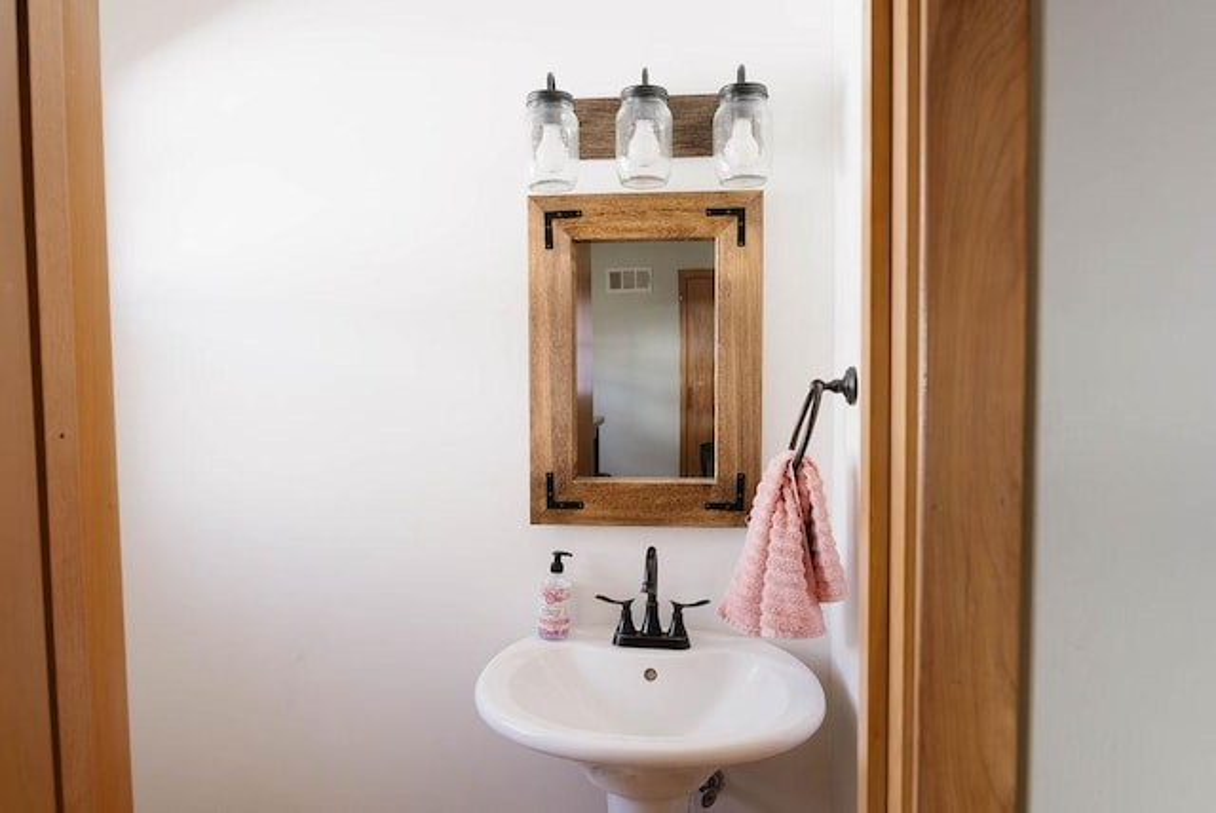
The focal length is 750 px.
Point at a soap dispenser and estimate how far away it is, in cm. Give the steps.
Location: (555, 601)
Edges: (551, 639), (559, 551)
Span in the image = √((559 − 551)² + (639 − 551)²) = 88 px
Real span ≈ 14.6 cm
Depth = focal length × real span ÷ span in the image = 750 × 14.6 ÷ 88 = 124.4 cm
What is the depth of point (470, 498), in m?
1.322
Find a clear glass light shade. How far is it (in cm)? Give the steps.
Location: (743, 135)
Edges: (741, 65), (741, 187)
Span in the image = 187 − 65 = 122 px
Real span ≈ 19.3 cm
Depth = focal length × real span ÷ span in the image = 750 × 19.3 ÷ 122 = 118.6 cm
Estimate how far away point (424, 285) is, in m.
1.312
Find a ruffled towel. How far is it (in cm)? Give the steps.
Location: (785, 557)
Edges: (774, 637), (804, 456)
Span in the image = √((804 − 774)² + (637 − 456)²) = 183 px
Real span ≈ 26.9 cm
Depth = focal length × real span ÷ span in the image = 750 × 26.9 ÷ 183 = 110.2 cm
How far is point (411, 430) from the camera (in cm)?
132.3
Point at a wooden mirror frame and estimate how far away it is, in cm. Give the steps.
Location: (559, 354)
Edges: (643, 525), (646, 194)
Span in the image = √((646 − 643)² + (525 − 194)²) = 331 px
Real span ≈ 56.1 cm
Depth = focal length × real span ÷ span in the image = 750 × 56.1 ÷ 331 = 127.1 cm
